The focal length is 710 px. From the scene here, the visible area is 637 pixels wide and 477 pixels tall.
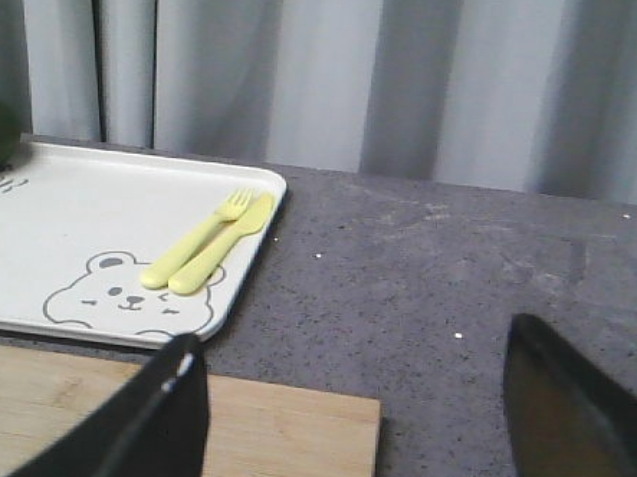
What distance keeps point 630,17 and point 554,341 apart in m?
0.649

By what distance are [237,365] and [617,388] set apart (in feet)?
1.266

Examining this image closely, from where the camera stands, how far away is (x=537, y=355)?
0.098m

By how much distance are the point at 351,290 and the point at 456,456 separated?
16.7cm

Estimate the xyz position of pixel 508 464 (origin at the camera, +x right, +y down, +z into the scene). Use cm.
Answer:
(10.4, 12.4, 39.8)

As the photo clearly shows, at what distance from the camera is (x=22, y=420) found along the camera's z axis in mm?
390

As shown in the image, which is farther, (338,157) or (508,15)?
(338,157)

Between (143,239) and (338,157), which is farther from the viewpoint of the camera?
(338,157)

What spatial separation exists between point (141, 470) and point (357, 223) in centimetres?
55.0

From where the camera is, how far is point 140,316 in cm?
49.1

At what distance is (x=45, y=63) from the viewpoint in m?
0.731

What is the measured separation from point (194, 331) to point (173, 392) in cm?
38.7

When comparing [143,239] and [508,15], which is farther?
[508,15]

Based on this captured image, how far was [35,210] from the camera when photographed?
61.1 centimetres

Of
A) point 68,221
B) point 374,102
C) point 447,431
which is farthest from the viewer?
point 374,102

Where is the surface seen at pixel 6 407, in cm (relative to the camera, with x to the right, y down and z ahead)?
(-16.6, 8.9, 39.7)

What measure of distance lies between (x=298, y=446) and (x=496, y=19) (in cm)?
45.8

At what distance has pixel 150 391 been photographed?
94mm

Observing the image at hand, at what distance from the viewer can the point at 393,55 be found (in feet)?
2.229

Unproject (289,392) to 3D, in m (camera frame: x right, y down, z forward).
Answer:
(-0.016, 0.088, 0.414)

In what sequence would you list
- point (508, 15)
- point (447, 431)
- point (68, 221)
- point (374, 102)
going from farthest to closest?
point (374, 102), point (508, 15), point (68, 221), point (447, 431)

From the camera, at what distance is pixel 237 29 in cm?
71.0

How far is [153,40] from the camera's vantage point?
27.48 inches
